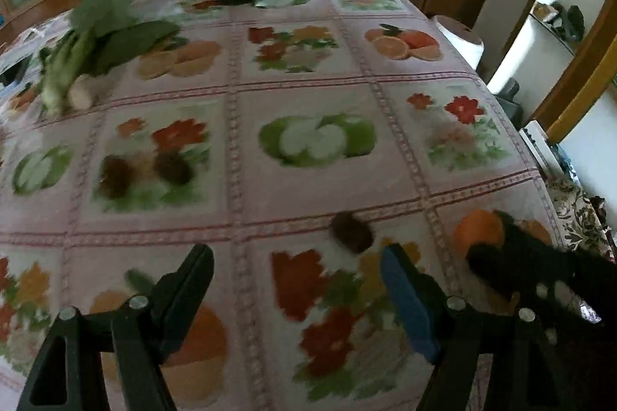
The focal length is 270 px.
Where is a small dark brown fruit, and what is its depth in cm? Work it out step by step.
Pixel: (355, 234)
Opposite edges: (333, 218), (370, 246)
Apparent size = √((370 − 333)² + (246 − 218)²) = 46 px
Physical size ≈ 2.8 cm
Distance = focal length × physical size ÷ apparent size = 270 × 2.8 ÷ 46 = 16.4 cm
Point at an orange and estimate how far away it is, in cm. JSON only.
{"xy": [482, 226], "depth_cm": 12.0}
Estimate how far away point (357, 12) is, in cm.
29.1
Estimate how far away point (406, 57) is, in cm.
24.3
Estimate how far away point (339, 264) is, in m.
0.144
